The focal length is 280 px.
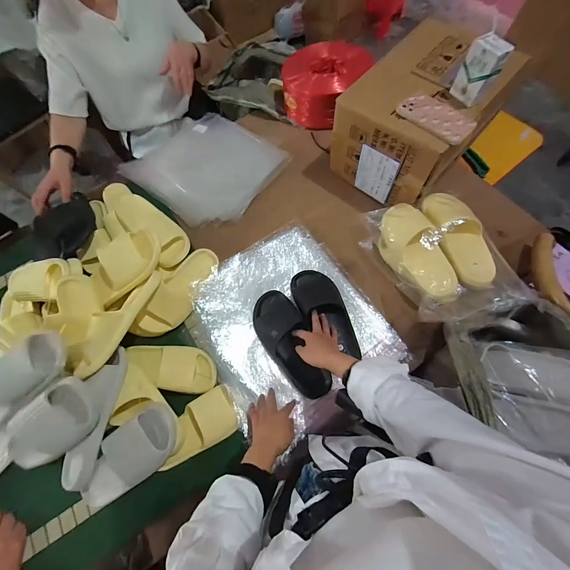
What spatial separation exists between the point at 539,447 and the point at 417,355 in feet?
0.846

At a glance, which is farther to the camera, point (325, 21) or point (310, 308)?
point (325, 21)

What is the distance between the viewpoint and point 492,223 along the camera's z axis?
2.556 ft

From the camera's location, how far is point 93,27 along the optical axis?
0.801 meters

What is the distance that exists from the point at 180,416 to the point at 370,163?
29.50 inches

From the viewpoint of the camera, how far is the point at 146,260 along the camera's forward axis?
2.153 ft

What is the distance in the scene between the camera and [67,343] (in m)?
0.632

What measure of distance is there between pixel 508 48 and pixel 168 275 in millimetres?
821

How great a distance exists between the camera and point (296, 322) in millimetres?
646

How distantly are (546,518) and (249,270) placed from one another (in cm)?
64.5

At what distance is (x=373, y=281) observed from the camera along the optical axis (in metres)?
0.738

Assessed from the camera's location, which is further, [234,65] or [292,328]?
[234,65]

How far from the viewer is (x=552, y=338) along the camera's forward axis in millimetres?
647

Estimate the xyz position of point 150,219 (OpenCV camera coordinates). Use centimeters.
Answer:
(-34.5, -16.9, 72.6)

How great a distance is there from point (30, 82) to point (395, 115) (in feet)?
6.104

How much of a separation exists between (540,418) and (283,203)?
76.7 centimetres

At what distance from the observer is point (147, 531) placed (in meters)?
0.570

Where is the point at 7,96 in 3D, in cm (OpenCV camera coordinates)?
(-138.5, -94.1, 141.4)

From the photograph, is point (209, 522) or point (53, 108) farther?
point (53, 108)

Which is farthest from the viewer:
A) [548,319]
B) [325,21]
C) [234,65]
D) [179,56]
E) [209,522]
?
[325,21]

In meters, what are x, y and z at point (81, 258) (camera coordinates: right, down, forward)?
(-0.540, -0.071, 0.751)

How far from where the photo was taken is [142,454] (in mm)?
568

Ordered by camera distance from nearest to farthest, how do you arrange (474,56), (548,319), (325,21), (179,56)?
(474,56)
(548,319)
(179,56)
(325,21)
